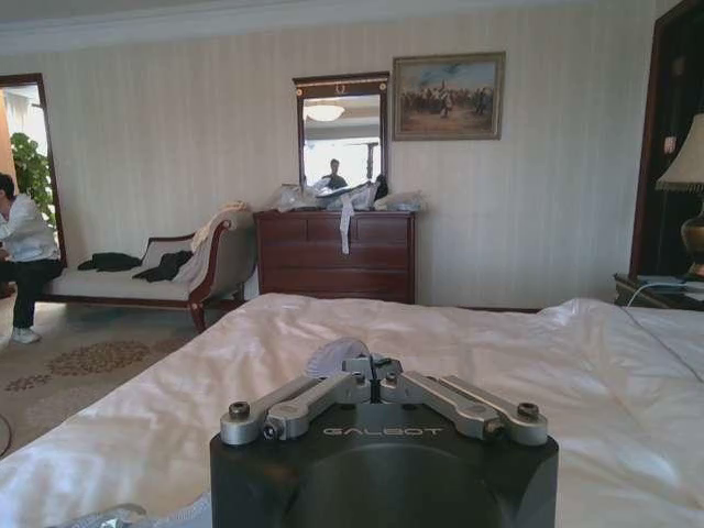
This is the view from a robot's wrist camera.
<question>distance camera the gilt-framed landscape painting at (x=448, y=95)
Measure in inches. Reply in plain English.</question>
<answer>The distance between the lens and the gilt-framed landscape painting at (x=448, y=95) is 127.0 inches.</answer>
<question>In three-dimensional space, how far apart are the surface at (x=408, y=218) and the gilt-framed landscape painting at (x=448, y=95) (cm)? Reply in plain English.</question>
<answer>The real-world distance between the surface at (x=408, y=218) and the gilt-framed landscape painting at (x=448, y=95) is approximately 105.2 centimeters.</answer>
